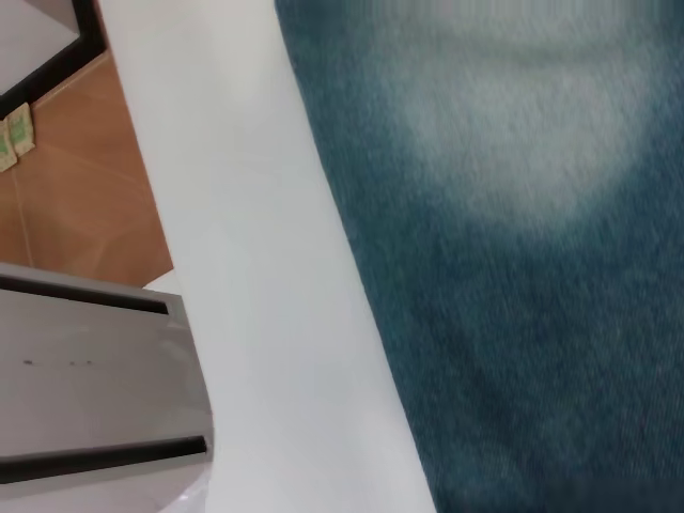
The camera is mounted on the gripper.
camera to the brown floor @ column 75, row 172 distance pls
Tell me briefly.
The depth is 139.5 cm.
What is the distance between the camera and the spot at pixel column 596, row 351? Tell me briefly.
The camera is 20.6 cm from the spot at pixel column 596, row 351.
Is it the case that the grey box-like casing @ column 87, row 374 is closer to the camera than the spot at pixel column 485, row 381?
no
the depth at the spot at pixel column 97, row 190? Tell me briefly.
Depth: 136.2 cm.
